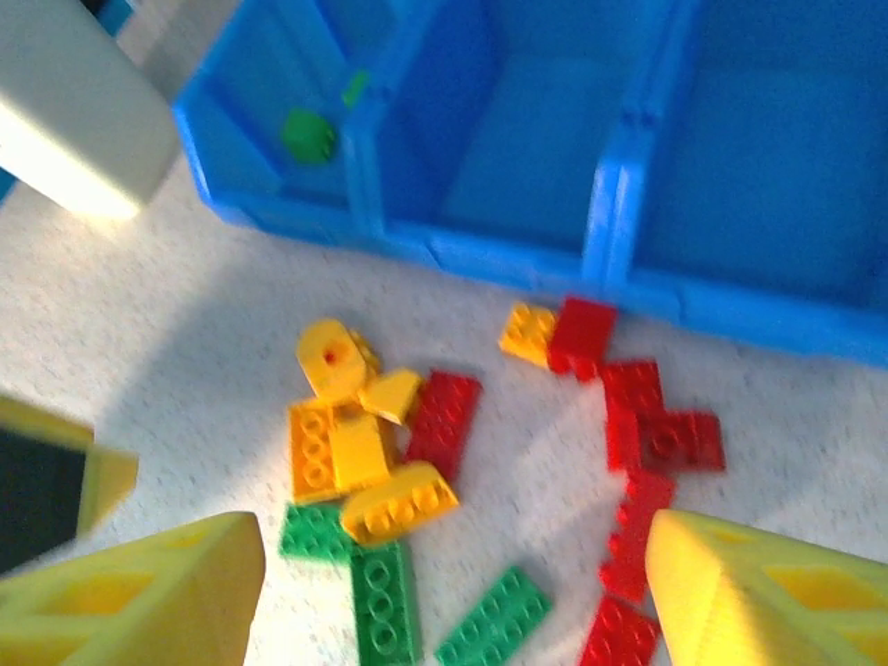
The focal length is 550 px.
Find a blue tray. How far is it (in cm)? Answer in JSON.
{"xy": [698, 169], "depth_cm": 37.2}
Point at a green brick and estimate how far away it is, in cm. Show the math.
Location: (386, 618)
Endpoints: (354, 608), (415, 602)
Apparent size = √((415 − 354)² + (608 − 602)²) = 61 px
Physical size ≈ 3.4 cm
Distance from the camera = focal length × physical size ÷ apparent size = 550 × 3.4 ÷ 61 = 30.7 cm
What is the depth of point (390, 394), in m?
0.336
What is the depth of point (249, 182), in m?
0.435
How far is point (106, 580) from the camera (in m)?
0.071
